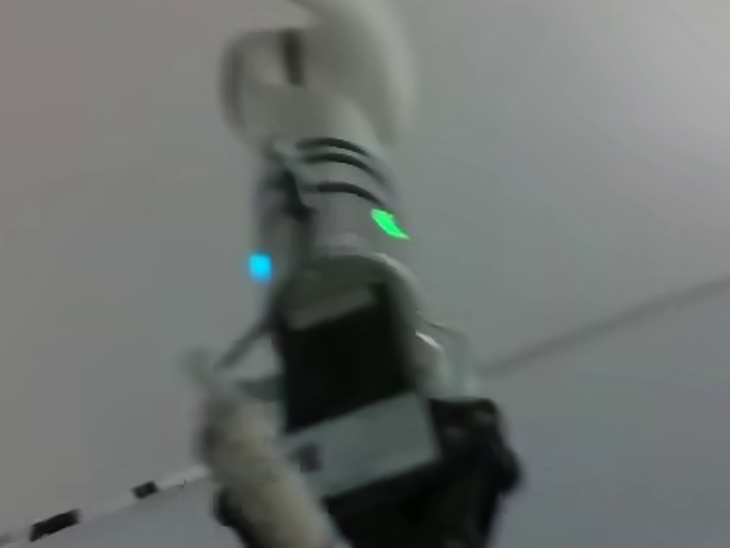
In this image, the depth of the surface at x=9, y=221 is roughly 805 mm.
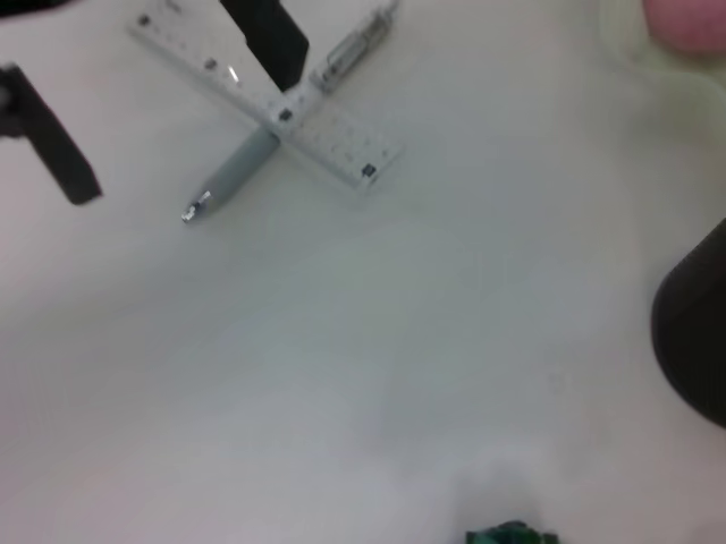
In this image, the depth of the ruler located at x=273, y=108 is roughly 314 mm.
